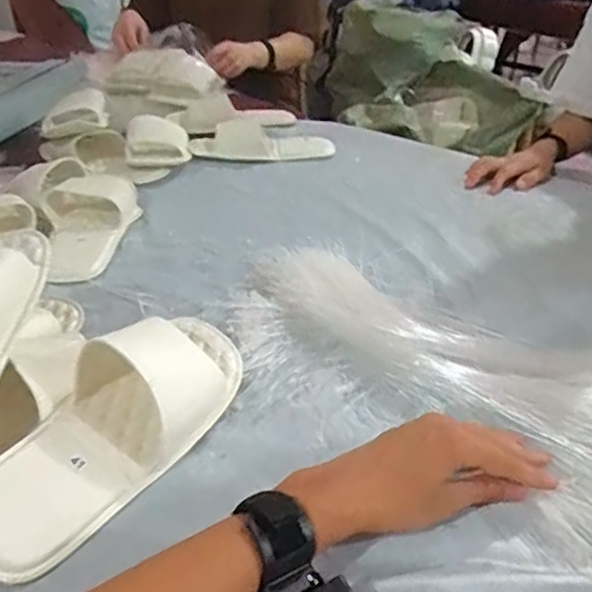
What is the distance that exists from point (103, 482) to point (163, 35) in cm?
114.1

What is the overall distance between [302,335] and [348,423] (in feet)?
0.360

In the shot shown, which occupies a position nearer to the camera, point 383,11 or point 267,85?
point 267,85

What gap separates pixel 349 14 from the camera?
8.296 feet

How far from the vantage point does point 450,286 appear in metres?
0.687

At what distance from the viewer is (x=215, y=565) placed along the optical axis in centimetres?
32.8

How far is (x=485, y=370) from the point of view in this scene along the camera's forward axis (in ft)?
1.763

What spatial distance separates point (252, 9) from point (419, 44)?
3.563 feet

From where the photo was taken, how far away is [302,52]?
152.4 cm

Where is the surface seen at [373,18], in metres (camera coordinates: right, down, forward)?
(0.321, -1.146, 2.516)

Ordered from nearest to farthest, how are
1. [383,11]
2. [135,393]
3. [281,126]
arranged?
[135,393]
[281,126]
[383,11]

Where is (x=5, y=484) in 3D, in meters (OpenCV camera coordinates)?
(-0.197, 0.128, 0.414)

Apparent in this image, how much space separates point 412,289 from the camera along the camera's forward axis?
0.671 meters

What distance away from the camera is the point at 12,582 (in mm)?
386

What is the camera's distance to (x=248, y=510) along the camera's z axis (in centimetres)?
36.3

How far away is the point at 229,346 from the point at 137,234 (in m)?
0.295

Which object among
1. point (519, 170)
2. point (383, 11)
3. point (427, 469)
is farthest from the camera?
point (383, 11)

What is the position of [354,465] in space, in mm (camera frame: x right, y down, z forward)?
(38, 111, 398)

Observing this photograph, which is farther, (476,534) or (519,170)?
(519,170)

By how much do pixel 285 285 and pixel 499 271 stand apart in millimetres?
248

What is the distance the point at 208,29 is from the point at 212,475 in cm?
123.2

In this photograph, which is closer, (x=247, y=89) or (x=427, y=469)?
(x=427, y=469)

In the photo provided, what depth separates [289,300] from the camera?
62.3cm
